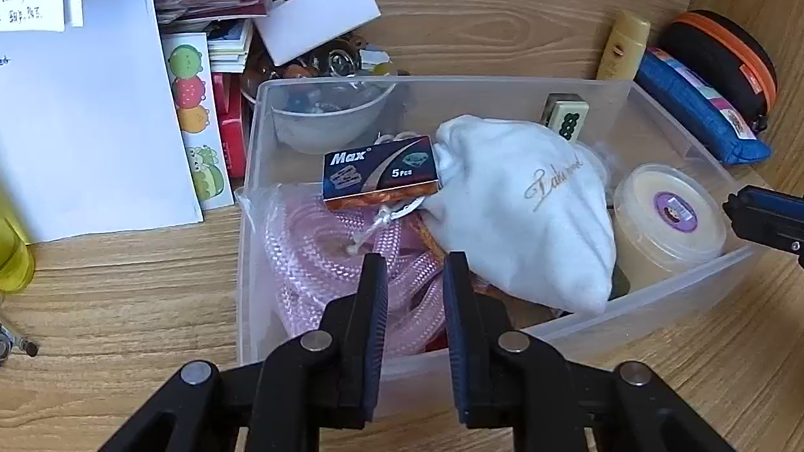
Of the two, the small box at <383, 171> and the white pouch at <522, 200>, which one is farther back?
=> The small box
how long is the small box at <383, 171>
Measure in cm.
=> Approx. 4.6 cm
